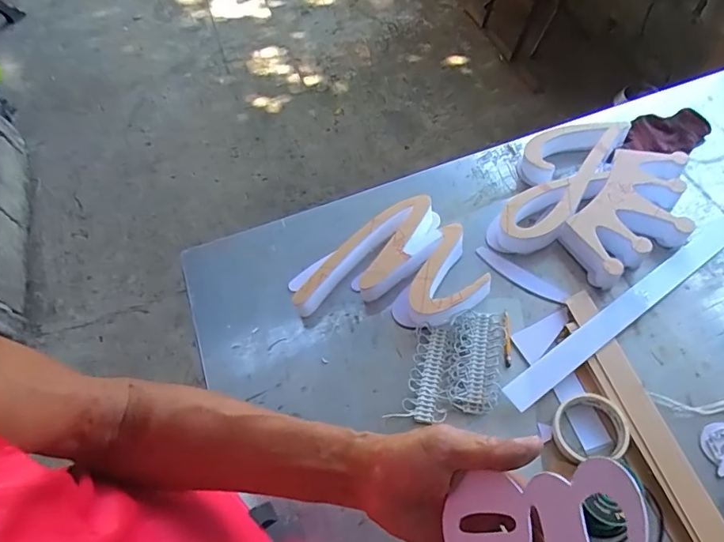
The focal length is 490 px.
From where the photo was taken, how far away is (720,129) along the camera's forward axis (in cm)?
88.1

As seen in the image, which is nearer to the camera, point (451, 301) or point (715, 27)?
point (451, 301)

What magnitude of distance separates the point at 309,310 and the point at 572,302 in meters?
0.402

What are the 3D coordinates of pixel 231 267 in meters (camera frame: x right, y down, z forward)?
(-0.216, -0.006, 0.827)

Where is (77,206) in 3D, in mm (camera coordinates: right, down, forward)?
(-1076, -246, 1929)

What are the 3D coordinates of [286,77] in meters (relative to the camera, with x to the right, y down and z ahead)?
(-0.348, -0.909, 2.301)

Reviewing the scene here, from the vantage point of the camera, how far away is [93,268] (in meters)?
1.820

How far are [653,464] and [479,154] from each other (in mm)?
581

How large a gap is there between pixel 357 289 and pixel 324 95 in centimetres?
166.6

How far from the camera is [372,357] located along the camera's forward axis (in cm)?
70.4

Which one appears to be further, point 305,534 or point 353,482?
point 305,534

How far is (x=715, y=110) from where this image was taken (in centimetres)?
91.6

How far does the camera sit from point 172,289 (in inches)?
68.82

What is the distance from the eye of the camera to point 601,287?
73.7 cm

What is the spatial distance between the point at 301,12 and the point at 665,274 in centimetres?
247.1

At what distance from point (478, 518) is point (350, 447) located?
101 millimetres

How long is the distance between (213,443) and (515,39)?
8.315ft

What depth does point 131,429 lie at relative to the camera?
0.389m

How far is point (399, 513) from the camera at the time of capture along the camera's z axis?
1.096ft

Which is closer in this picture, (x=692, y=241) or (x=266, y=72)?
(x=692, y=241)

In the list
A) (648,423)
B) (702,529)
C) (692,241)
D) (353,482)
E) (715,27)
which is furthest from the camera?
(715,27)

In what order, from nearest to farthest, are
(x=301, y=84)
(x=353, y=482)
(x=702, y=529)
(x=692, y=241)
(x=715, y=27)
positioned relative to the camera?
(x=353, y=482) → (x=702, y=529) → (x=692, y=241) → (x=715, y=27) → (x=301, y=84)

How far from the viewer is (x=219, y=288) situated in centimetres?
80.8
